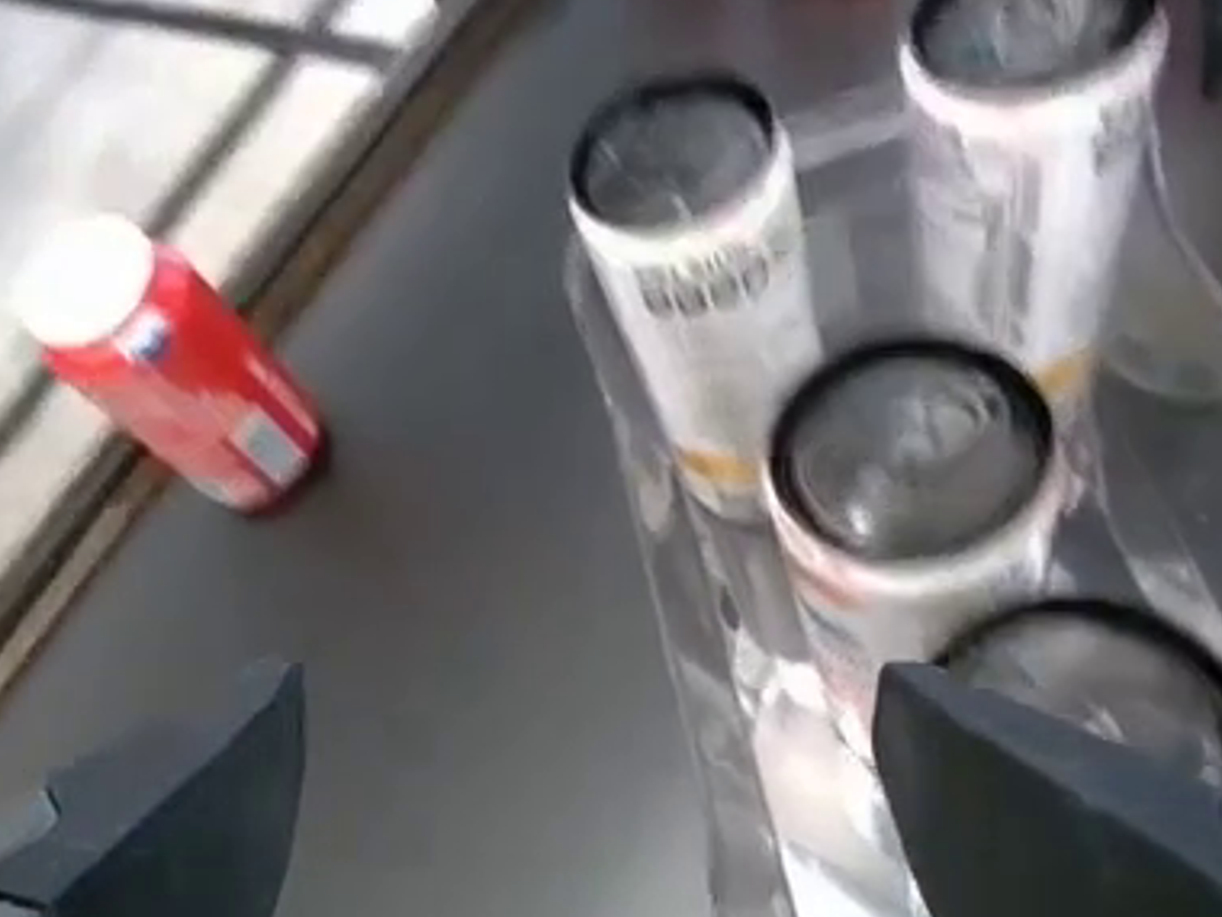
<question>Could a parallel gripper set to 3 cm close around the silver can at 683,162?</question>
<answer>nope</answer>
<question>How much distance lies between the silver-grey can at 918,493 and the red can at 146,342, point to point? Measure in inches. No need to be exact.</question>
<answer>11 in</answer>
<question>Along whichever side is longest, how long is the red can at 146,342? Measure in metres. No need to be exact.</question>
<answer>0.14 m</answer>
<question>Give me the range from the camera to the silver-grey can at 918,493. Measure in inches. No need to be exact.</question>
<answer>8 in</answer>
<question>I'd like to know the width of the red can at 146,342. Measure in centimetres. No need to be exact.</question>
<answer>6 cm</answer>
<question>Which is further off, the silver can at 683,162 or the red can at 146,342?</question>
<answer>the red can</answer>
